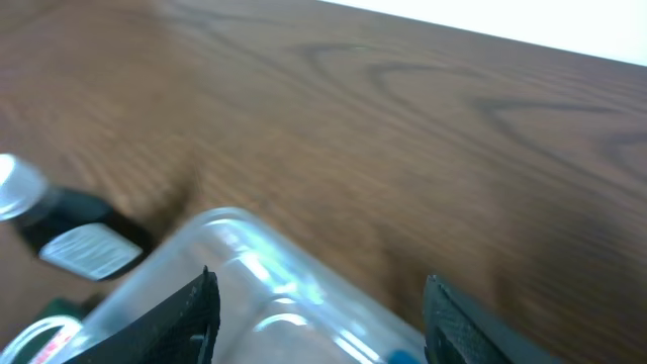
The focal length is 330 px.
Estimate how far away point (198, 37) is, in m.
0.432
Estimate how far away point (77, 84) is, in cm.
41.7
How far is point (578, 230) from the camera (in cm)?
21.2
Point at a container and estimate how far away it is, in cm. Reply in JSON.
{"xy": [299, 317], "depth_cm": 21.0}
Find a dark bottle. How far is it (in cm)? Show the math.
Position in the image: (77, 233)
Endpoints: (47, 261), (81, 192)
Apparent span = √((81 - 47)² + (261 - 192)²) = 77 px
Actual span ≈ 4.7 cm
Depth = focal length × actual span / apparent span = 330 × 4.7 / 77 = 20.1 cm
